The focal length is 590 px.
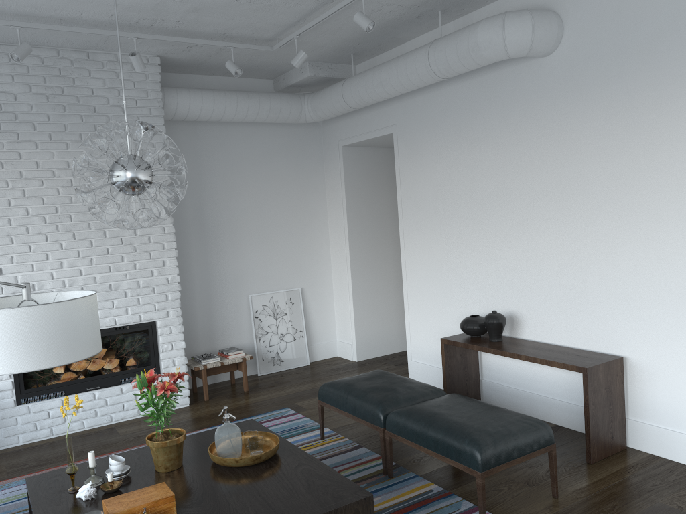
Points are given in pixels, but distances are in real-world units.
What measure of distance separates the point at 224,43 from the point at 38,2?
1.43 metres

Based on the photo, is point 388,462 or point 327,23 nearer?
point 388,462

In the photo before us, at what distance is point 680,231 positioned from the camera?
3544 mm

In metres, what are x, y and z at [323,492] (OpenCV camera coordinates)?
(-0.09, 1.09, 2.74)

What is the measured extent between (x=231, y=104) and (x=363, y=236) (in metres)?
2.07

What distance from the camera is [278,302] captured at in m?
6.63

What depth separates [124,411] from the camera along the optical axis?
524 centimetres

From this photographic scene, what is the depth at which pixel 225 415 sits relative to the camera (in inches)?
126

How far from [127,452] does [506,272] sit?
3031mm

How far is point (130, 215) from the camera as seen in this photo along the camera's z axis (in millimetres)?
3158

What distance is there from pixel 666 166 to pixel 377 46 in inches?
116

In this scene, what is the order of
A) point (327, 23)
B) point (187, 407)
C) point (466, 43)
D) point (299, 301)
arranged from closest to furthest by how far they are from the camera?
point (466, 43) → point (327, 23) → point (187, 407) → point (299, 301)

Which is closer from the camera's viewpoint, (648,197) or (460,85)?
(648,197)

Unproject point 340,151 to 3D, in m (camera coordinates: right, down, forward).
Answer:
(-0.03, -1.18, 6.63)

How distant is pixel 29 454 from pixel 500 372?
378 centimetres

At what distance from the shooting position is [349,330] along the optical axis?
683 centimetres

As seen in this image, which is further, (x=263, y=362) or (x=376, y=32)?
(x=263, y=362)

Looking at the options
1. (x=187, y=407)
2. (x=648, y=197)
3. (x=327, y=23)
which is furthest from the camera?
(x=187, y=407)

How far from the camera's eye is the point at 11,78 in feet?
15.5

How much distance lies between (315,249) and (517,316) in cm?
285

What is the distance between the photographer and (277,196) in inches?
261

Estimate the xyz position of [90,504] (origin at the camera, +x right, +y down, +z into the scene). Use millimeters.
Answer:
(-1189, 1163, 2792)

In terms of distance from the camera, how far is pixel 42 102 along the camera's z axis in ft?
15.9
